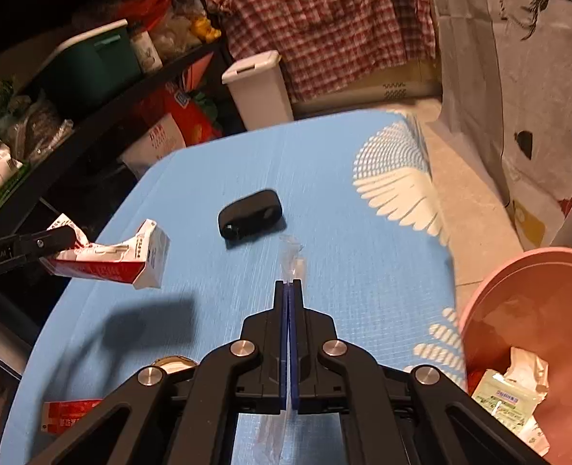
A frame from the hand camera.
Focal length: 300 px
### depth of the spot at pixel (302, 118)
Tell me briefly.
Around 125.6 centimeters.

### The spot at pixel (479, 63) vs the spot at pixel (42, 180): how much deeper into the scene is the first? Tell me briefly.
Approximately 21.3 centimeters.

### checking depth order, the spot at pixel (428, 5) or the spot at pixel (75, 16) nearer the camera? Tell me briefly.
That's the spot at pixel (75, 16).

